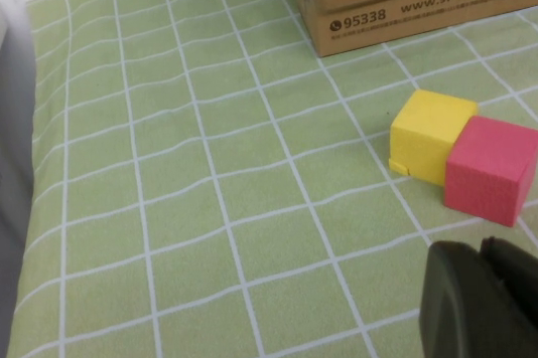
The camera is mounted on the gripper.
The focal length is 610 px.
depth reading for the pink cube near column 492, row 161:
305 millimetres
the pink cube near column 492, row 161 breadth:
44 millimetres
